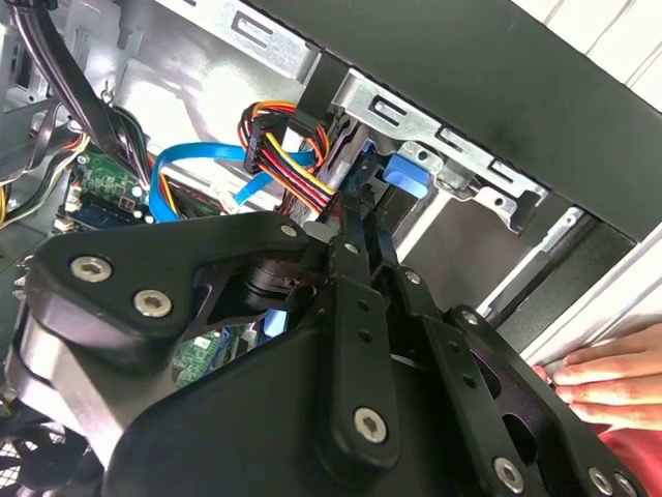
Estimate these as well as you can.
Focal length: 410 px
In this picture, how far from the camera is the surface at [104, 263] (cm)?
7.4 cm
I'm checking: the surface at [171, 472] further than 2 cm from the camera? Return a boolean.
true
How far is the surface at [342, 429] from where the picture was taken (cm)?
6.2 cm
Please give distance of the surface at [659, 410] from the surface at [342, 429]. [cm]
41.7 cm
